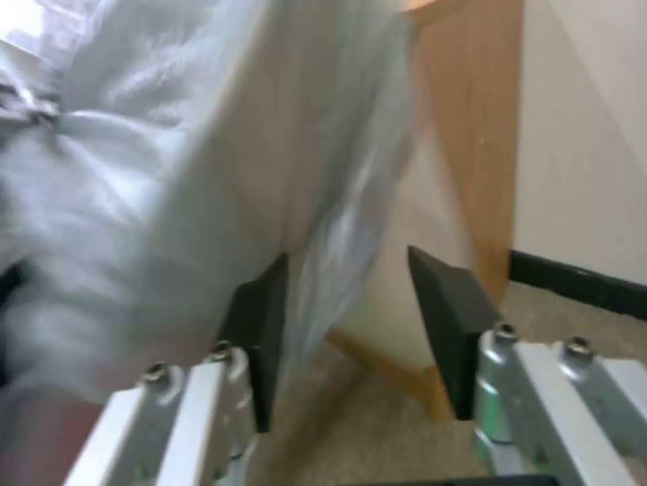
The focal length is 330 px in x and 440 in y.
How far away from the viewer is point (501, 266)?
63.4cm

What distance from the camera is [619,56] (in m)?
0.46

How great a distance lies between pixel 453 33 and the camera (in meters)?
0.36

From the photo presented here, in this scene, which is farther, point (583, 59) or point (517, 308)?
point (517, 308)

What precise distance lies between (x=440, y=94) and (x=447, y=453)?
38.0 centimetres

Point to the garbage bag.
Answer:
(202, 169)

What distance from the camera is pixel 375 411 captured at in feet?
1.82

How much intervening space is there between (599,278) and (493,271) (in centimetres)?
17.7

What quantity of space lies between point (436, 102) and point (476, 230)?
0.21 meters

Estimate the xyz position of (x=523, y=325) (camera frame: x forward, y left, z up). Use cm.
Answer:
(60.9, -37.3, -11.1)

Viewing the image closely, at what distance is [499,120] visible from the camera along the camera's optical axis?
50.0 cm

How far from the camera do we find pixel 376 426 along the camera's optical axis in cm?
53.5

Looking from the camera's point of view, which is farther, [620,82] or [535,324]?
[535,324]

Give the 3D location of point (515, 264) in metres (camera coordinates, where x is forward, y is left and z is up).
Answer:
(0.672, -0.394, -0.030)

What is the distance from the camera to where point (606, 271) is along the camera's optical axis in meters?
0.56

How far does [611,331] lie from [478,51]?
0.44 m

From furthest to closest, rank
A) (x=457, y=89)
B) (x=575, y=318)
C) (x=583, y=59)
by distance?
1. (x=575, y=318)
2. (x=583, y=59)
3. (x=457, y=89)

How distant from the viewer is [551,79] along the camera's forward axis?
51.8 centimetres
